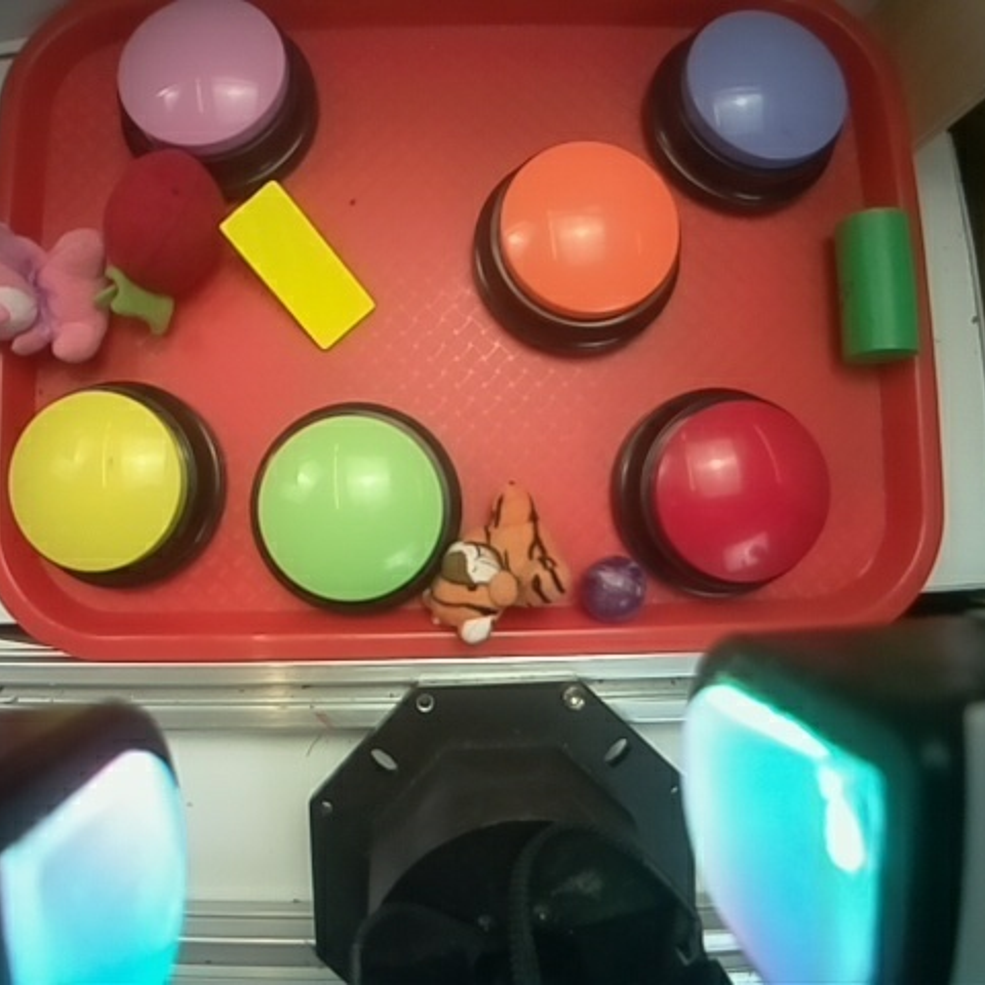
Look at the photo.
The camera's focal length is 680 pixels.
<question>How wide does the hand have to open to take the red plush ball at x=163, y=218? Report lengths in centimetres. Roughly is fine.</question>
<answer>5 centimetres</answer>
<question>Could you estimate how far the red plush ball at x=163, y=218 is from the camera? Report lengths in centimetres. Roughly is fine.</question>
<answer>26 centimetres</answer>
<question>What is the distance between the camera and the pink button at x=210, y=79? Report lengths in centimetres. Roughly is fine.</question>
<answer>26 centimetres</answer>
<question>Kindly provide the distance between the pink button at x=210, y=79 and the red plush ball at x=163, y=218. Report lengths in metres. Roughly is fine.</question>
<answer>0.06 metres</answer>
